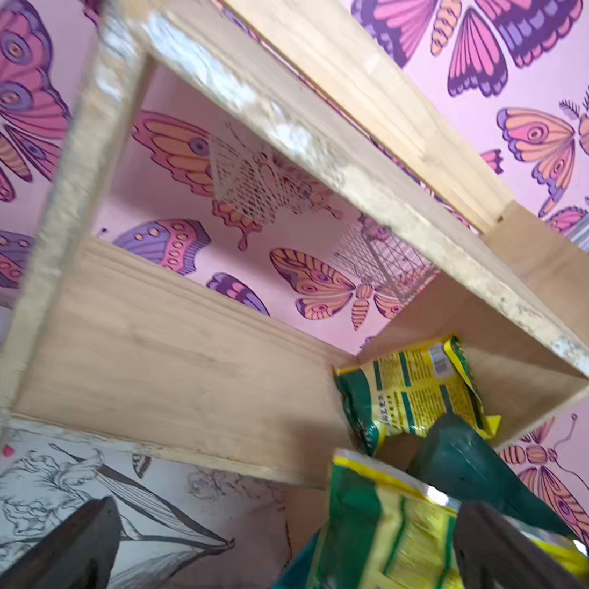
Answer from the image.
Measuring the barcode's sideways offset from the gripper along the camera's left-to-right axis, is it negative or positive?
positive

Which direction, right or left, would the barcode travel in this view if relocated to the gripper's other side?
left

